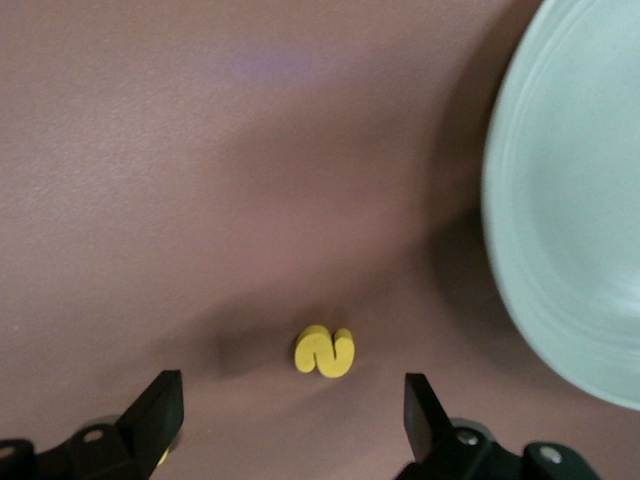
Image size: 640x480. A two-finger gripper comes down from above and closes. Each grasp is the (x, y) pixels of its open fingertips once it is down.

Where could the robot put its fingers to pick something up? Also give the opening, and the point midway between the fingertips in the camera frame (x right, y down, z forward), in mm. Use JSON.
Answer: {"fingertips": [[315, 389], [329, 305]], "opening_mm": 41, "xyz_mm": [0, 46, 167]}

